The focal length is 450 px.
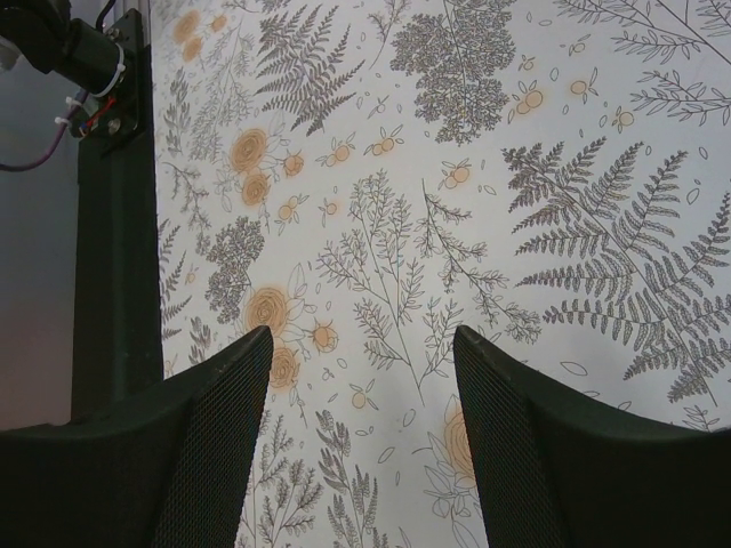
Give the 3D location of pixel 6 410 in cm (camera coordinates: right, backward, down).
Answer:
(-36.4, -44.9, 13.3)

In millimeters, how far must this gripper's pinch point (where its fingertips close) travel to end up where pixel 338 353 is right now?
137

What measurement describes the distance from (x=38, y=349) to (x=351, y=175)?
38.8cm

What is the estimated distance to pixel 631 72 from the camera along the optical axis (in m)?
0.239

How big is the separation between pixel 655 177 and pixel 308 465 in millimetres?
248

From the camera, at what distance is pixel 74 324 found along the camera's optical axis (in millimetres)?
436

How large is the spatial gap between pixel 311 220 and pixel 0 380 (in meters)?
0.396

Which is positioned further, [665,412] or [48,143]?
[48,143]

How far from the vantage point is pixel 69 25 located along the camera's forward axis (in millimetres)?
444

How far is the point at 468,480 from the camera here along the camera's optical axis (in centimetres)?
22.7

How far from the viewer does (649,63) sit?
0.236m

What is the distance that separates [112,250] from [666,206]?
1.486 ft

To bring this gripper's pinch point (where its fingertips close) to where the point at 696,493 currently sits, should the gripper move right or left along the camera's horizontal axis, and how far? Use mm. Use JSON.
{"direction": "right", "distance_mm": 35}

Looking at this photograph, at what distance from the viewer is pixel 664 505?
5.0cm

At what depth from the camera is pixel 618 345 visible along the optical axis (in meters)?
0.210

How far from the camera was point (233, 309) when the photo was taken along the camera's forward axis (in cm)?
33.7

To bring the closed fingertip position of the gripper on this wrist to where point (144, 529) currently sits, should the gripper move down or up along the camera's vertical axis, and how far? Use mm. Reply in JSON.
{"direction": "down", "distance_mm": 20}

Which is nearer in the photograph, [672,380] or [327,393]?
[672,380]

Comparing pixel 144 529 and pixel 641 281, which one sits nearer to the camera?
pixel 144 529

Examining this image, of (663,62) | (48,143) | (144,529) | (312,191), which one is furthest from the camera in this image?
(48,143)

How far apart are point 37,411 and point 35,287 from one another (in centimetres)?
14.4

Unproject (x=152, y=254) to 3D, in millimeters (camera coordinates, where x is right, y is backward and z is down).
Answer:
(-193, -404, -23)

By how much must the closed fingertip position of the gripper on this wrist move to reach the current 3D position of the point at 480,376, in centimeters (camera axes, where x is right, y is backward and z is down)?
(3.2, 3.1, 0.6)

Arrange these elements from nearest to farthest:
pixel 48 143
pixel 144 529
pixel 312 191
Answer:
pixel 144 529 → pixel 312 191 → pixel 48 143

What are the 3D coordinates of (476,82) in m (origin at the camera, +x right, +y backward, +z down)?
(0.071, -0.284, -0.125)

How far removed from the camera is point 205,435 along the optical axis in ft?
0.296

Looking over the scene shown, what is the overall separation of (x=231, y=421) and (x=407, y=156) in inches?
9.02
